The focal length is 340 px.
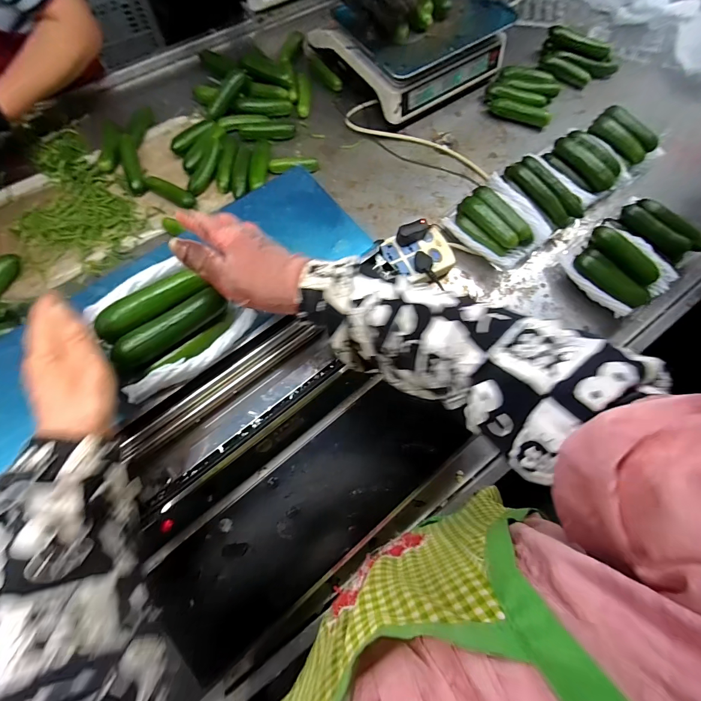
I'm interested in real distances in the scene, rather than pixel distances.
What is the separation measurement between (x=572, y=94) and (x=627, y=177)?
283 millimetres

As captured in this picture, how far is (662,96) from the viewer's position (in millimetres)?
871

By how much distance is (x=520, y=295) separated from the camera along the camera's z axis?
25.10 inches

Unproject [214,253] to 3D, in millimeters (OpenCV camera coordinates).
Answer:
(-120, -85, 301)

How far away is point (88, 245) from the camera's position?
2.030 feet

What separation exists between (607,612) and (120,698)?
287 mm

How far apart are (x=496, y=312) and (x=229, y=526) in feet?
1.15

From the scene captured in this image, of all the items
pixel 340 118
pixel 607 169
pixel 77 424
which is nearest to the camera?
pixel 77 424

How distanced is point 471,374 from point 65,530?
30.9cm

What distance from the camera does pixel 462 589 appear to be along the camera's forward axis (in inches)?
8.80

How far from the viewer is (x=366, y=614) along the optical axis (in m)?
0.23

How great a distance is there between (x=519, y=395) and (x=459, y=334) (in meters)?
0.06

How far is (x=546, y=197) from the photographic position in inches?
25.35

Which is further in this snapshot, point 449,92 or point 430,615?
point 449,92

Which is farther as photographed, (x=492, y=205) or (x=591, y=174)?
(x=591, y=174)

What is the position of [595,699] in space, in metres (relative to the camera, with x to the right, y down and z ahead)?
(0.102, 0.145, 0.142)

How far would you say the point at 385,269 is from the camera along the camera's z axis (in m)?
0.44

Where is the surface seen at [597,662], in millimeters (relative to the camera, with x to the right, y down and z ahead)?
(110, 140, 152)

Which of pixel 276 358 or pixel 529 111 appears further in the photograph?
pixel 529 111

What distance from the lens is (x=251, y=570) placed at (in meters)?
0.37

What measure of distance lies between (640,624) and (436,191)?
2.333ft

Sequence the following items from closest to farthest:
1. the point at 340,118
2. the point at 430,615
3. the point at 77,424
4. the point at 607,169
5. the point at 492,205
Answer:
1. the point at 430,615
2. the point at 77,424
3. the point at 492,205
4. the point at 607,169
5. the point at 340,118

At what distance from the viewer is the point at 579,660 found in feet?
0.51
